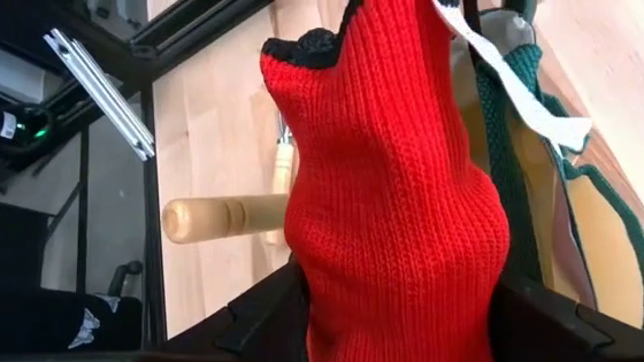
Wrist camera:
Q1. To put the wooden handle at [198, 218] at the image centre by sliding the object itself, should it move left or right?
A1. right

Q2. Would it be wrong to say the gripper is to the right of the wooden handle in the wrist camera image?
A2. no

